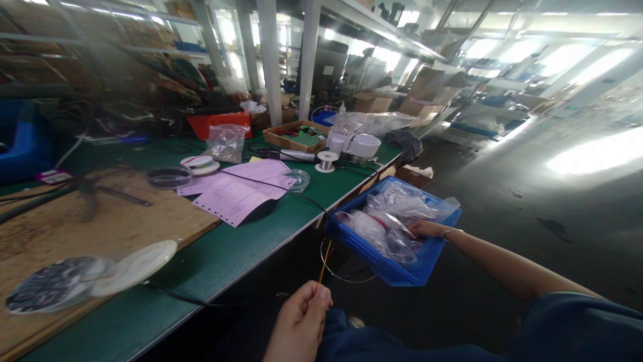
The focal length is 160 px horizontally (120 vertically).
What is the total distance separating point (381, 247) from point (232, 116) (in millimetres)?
648

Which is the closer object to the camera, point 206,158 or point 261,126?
point 206,158

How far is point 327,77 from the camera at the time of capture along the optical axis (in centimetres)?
97.4

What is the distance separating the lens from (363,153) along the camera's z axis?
456 mm

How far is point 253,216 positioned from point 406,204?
0.503 meters

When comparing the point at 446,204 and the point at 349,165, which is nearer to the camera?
the point at 349,165

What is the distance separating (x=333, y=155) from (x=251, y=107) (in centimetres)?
47.3

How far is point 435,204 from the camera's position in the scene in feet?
1.977

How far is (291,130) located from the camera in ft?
1.970

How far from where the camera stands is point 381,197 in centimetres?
60.0

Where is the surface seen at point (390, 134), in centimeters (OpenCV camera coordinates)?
(29.1, -25.4, 67.0)

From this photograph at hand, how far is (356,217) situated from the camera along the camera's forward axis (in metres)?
0.488

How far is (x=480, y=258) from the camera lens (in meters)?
0.320

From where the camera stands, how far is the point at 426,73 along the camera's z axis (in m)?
1.032

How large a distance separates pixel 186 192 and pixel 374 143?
46.4cm

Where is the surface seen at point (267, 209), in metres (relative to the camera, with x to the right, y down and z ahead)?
(-0.114, 0.081, 0.324)

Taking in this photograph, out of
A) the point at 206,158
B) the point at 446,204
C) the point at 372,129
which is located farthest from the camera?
the point at 372,129

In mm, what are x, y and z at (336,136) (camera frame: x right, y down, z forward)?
(38, -158, 431)

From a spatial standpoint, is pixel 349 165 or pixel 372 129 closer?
pixel 349 165

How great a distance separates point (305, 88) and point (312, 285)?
735 millimetres

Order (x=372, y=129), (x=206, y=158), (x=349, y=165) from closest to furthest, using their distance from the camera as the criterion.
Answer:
(x=206, y=158)
(x=349, y=165)
(x=372, y=129)

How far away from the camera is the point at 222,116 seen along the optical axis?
1.538 feet

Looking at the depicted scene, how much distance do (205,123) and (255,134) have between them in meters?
0.165
